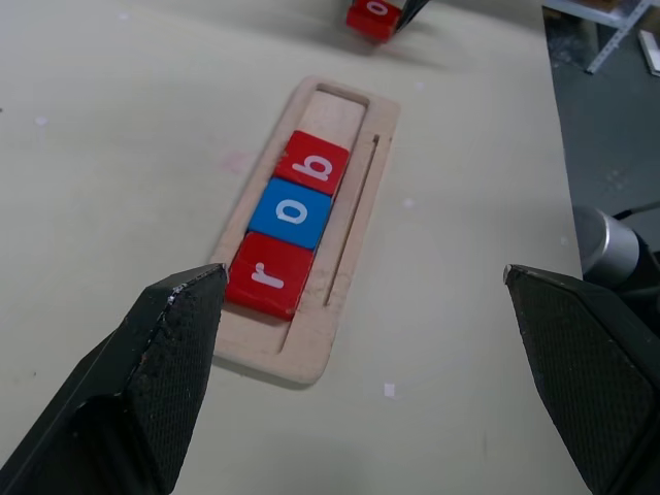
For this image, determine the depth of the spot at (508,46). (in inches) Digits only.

11.4

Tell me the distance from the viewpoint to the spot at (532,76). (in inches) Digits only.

11.0

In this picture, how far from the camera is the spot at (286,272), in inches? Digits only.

6.7

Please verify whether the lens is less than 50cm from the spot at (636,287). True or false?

True

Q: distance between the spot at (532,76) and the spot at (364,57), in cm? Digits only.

12.1

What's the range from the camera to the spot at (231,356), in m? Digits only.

0.154

